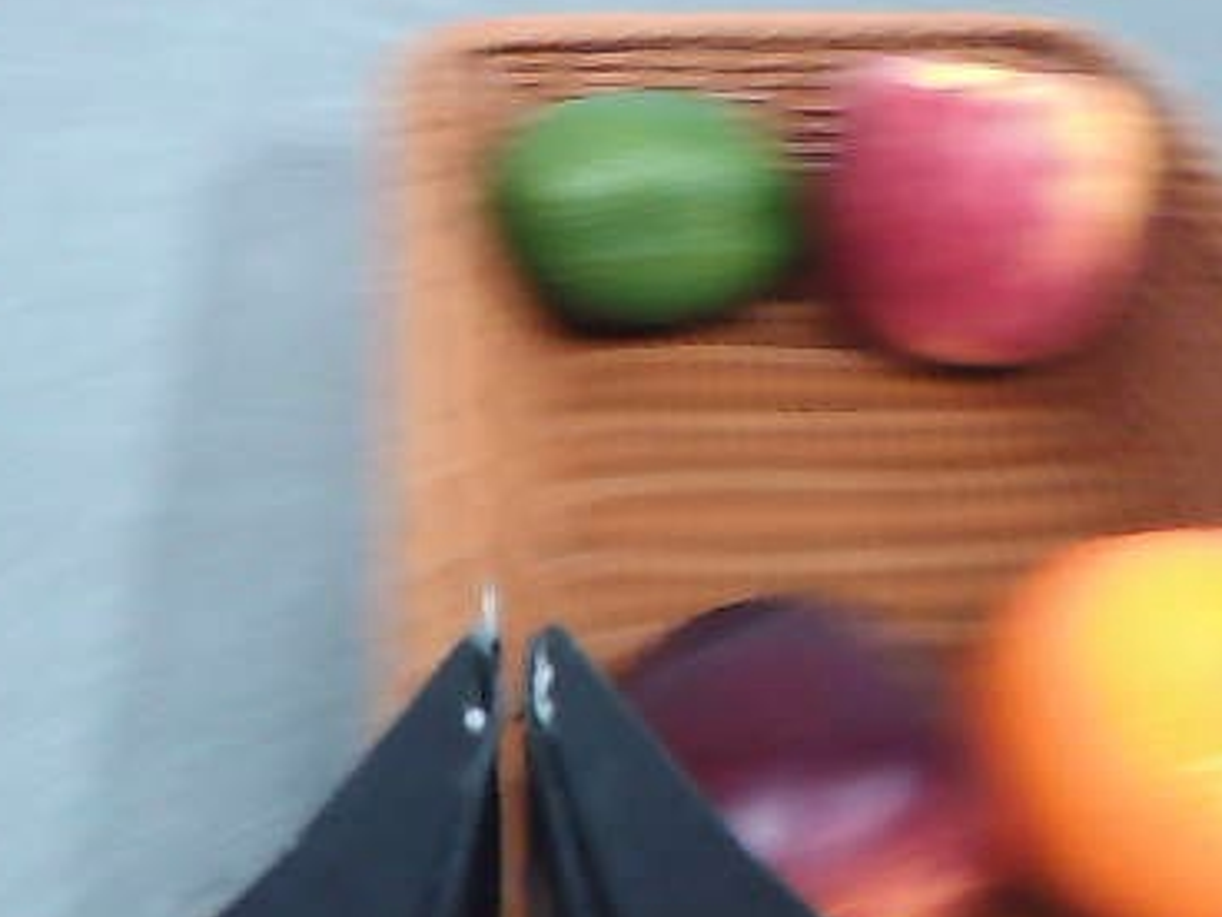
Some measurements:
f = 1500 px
How wide does the green fruit measure?
Answer:
6.9 centimetres.
